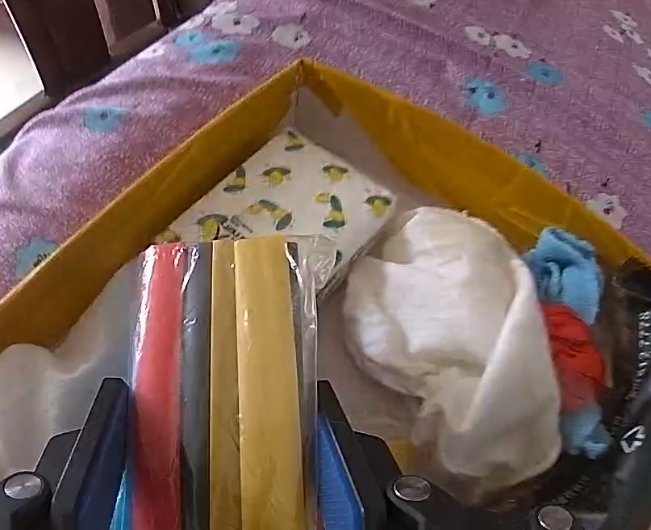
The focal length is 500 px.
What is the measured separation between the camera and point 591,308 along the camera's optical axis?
0.497ft

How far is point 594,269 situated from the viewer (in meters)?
0.158

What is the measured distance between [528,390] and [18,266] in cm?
18.4

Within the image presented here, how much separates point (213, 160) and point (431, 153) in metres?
0.082

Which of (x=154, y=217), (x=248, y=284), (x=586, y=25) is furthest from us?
(x=586, y=25)

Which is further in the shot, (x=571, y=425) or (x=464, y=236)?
(x=464, y=236)

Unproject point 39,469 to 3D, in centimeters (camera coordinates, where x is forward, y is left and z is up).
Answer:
(7.6, 5.1, -3.9)

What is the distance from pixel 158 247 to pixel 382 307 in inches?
2.87

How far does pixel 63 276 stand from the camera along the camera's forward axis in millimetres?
138

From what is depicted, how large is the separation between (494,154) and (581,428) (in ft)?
0.321

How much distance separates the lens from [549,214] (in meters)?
0.172

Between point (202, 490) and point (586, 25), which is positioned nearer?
point (202, 490)

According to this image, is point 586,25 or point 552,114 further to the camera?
point 586,25

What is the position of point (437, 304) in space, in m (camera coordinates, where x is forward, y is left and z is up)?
(0.151, -0.035, -0.012)

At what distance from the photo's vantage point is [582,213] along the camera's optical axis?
0.164 metres

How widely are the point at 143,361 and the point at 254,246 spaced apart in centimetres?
4.1

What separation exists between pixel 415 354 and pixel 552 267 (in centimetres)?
6.2

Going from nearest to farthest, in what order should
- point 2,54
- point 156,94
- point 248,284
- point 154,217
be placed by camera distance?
point 248,284, point 154,217, point 156,94, point 2,54

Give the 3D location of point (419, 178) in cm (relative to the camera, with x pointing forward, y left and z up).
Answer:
(19.3, -3.8, 3.4)

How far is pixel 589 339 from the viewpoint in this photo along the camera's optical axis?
0.481 feet

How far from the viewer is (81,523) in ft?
0.221

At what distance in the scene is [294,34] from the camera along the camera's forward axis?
253 mm

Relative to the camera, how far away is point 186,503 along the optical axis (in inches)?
3.88
